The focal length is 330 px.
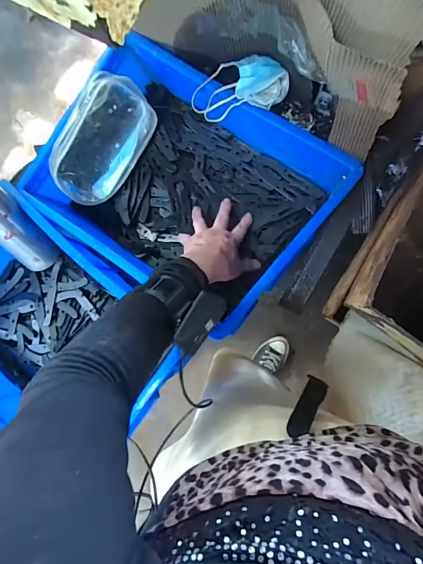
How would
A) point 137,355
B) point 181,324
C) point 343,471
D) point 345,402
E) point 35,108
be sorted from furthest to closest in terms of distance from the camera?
point 35,108
point 345,402
point 181,324
point 137,355
point 343,471

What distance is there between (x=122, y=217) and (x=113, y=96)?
18.4 cm

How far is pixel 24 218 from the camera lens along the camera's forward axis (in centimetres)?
52.3

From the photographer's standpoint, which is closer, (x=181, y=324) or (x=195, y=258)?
(x=181, y=324)

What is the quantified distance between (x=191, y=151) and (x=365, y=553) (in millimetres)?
559

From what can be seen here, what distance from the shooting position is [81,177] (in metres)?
0.553

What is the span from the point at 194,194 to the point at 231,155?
3.50 inches

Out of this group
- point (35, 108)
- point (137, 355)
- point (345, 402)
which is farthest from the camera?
point (35, 108)

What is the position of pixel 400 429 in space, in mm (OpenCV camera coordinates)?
(274, 215, 484)

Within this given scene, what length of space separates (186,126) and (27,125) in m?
1.175

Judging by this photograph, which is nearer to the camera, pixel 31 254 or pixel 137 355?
pixel 137 355

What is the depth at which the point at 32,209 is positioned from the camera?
0.515 metres

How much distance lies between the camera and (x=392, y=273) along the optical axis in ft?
1.730

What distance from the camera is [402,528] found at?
0.510 ft

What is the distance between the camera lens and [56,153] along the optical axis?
0.516 meters

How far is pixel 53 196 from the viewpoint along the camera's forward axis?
1.939 ft

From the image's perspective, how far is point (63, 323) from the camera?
1.951 feet

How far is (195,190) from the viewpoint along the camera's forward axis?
56.9 centimetres

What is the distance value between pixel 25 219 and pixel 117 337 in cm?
33.2

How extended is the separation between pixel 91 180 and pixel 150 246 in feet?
0.486

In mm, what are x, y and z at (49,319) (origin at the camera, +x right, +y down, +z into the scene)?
(-291, 67, 599)

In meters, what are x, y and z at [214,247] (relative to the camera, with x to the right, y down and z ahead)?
(0.004, -0.046, 0.453)

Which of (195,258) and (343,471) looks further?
(195,258)
